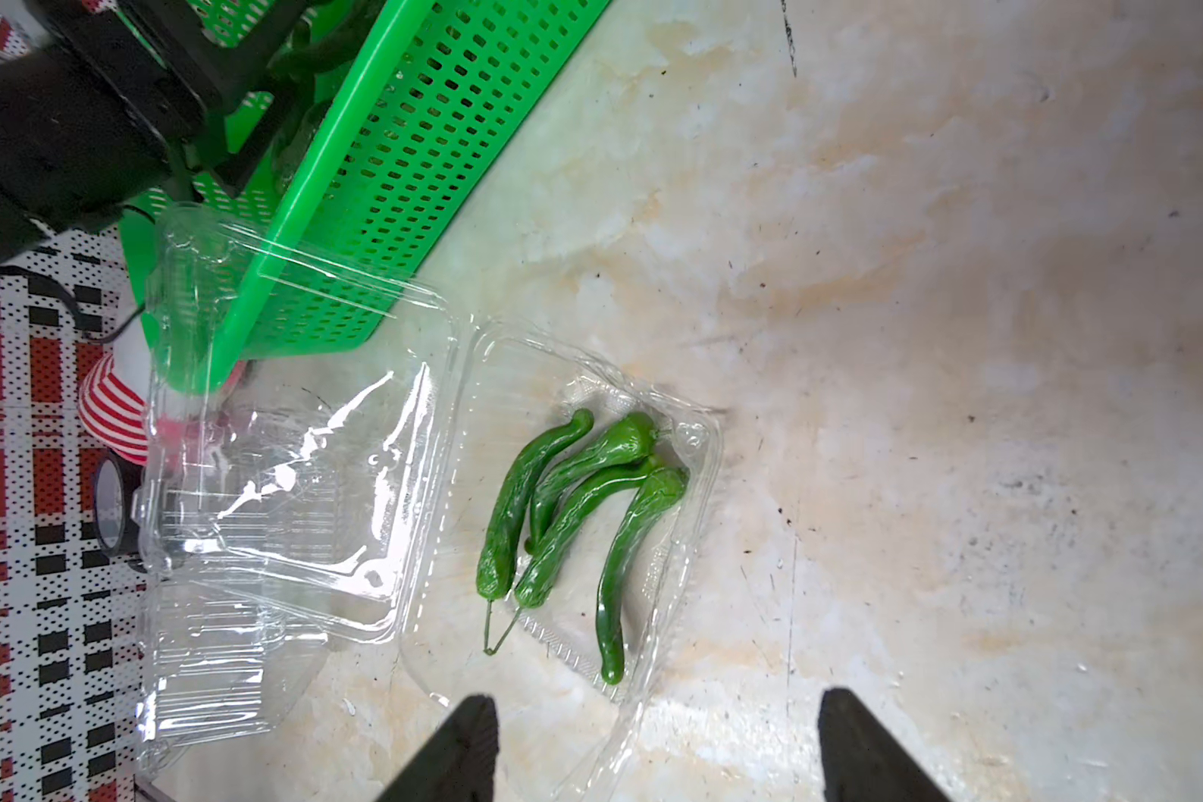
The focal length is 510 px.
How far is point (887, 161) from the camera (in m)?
0.196
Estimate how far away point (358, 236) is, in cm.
26.8
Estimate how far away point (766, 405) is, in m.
0.219
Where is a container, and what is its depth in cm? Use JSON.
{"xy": [567, 718], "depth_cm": 27.3}
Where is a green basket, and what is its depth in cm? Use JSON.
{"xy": [456, 64], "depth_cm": 22.4}
